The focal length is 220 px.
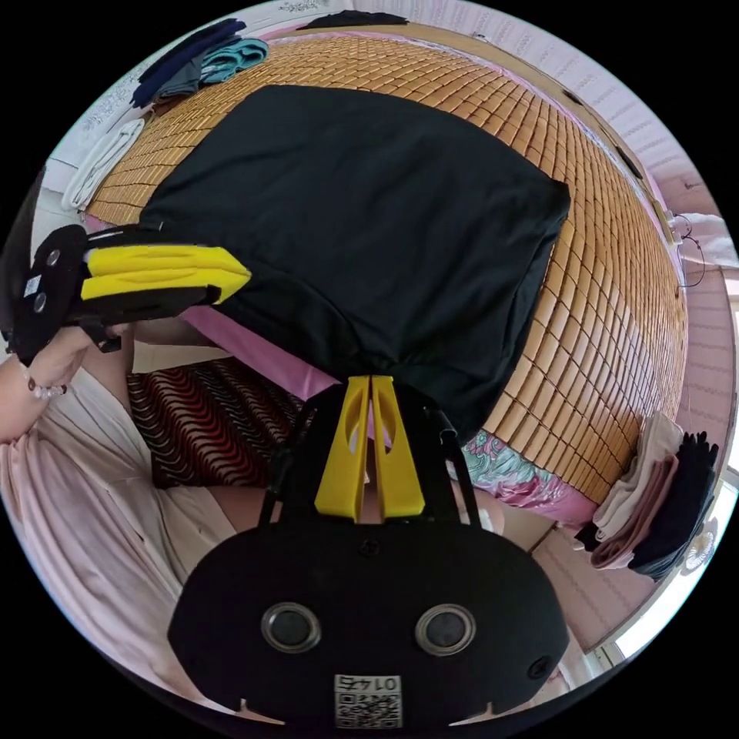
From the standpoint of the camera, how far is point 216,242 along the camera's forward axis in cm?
16.4

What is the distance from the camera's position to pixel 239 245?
0.167 meters
